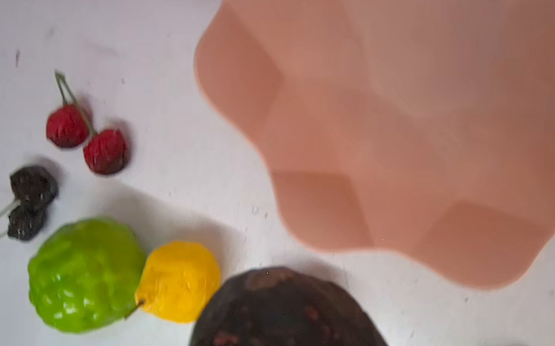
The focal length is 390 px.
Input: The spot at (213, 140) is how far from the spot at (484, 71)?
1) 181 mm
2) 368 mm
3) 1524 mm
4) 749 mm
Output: 1)
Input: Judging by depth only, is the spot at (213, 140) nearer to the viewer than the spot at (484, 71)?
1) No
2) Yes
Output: 1)
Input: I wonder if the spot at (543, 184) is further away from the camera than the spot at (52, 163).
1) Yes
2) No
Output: 2)
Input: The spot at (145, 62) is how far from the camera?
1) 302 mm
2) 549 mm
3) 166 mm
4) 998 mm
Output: 1)
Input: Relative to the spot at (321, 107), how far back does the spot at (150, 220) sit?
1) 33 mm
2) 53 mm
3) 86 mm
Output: 2)
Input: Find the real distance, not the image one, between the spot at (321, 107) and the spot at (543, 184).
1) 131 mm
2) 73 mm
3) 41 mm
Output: 1)
